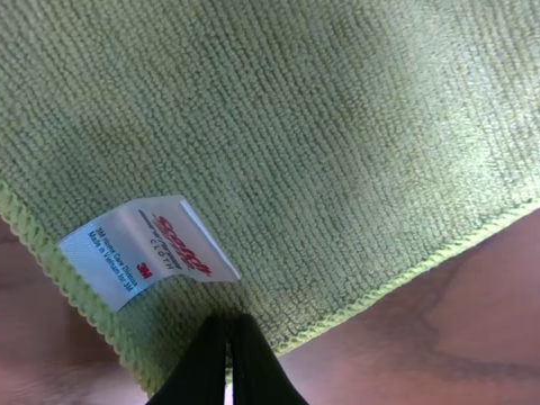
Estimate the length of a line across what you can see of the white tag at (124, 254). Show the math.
Real span ~ 3.3 cm
Edge pixels: (74, 267), (210, 234)
Apparent span = sqrt((210 - 74)**2 + (267 - 234)**2) = 140 px
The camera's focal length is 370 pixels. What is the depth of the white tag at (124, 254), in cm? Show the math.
Distance from the camera = focal length * real span / apparent span = 370 * 3.3 / 140 = 8.7 cm
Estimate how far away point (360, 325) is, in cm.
10.0
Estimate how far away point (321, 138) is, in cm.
8.6
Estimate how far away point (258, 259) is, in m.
0.090
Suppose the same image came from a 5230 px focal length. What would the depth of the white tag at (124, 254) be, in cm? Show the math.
Distance from the camera = focal length * real span / apparent span = 5230 * 3.3 / 140 = 123.3 cm
